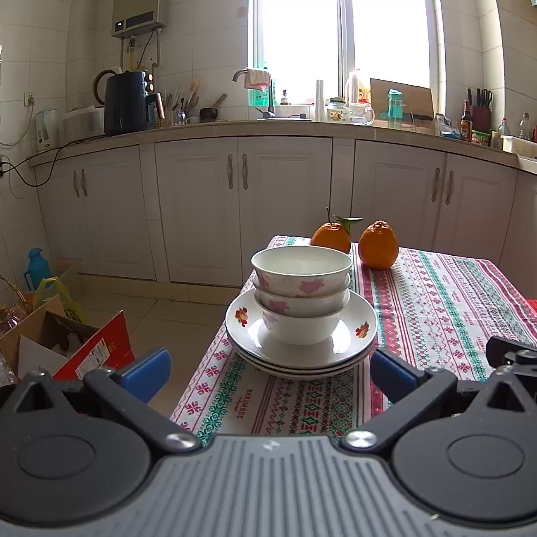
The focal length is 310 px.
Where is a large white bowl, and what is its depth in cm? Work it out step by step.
Location: (326, 278)
Endpoints: (255, 271), (349, 271)
Size in pixels = 349 - 255 = 94 px
Actual size ~ 9.5 cm
Depth = focal length * actual size / size in pixels = 310 * 9.5 / 94 = 31.3 cm
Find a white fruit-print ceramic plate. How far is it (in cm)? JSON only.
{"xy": [355, 331], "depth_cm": 36.9}
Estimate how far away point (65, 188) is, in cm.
132.7
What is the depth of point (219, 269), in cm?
141.0
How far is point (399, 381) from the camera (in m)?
0.111
